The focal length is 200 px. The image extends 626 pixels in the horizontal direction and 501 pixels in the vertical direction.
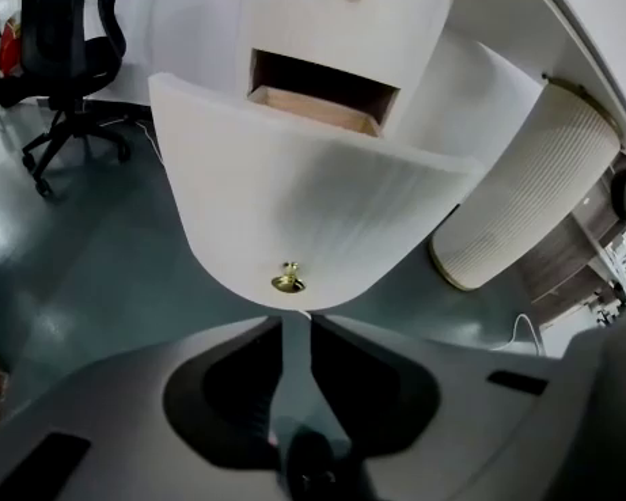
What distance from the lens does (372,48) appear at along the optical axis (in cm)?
18.6

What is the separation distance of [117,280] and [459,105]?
1256 millimetres

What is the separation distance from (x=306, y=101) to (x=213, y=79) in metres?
0.67

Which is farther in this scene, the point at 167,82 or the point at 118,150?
the point at 118,150

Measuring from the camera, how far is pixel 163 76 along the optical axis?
0.08m

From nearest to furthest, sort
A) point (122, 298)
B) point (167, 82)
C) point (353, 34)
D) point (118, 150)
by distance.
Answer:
point (167, 82), point (353, 34), point (122, 298), point (118, 150)

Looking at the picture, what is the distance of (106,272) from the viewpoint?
0.41m

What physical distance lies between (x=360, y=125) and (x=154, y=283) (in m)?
0.61

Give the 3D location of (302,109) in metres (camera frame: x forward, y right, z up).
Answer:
(0.328, -0.016, 0.264)

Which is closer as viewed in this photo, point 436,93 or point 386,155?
point 386,155

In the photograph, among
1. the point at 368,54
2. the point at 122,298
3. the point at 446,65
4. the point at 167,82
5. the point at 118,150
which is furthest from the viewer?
the point at 118,150

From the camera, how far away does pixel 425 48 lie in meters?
0.20

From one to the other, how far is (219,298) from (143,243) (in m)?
0.29

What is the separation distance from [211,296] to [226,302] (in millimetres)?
41

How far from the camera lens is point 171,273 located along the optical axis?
1.551 ft

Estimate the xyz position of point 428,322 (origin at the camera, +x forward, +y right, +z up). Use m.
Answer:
(0.597, 0.358, -0.230)

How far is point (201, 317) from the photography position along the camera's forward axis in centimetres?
44.7

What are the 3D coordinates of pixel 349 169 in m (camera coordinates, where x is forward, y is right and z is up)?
(0.093, 0.018, 0.039)

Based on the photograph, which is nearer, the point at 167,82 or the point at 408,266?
the point at 167,82

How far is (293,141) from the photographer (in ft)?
0.27

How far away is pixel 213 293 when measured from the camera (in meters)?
0.48

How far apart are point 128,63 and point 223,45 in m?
0.60

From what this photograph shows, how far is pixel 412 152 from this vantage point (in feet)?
0.29
